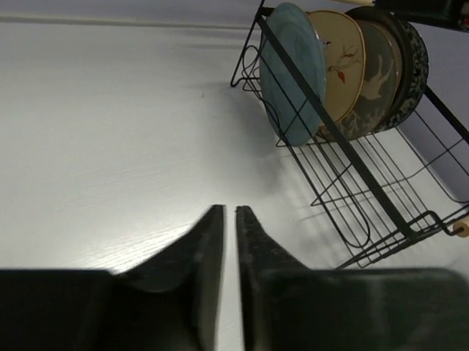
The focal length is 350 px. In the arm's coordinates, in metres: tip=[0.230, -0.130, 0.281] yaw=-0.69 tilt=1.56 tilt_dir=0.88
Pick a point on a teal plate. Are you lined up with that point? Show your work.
Teal plate: at (288, 21)
Going straight down, the gripper lands at: (131, 347)
Error right in the picture ≈ 0.117 m
Error up in the picture ≈ 0.406 m
Picture right, in the arm's axes = (cos(yaw), sin(yaw)) = (cos(-0.69), sin(-0.69)) = (0.771, -0.637)
Picture up, in the arm's axes = (-sin(yaw), cos(yaw)) = (0.637, 0.771)
Move = error right × picture right + error up × picture up = 0.117 × (0.771, -0.637) + 0.406 × (0.637, 0.771) = (0.349, 0.238) m
New position = tip + move = (0.230, -0.130) + (0.349, 0.238) = (0.579, 0.108) m
Distance to move = √(0.349² + 0.238²) = 0.422 m
Lined up (within 0.02 m)? 0.422 ≥ 0.02, so no
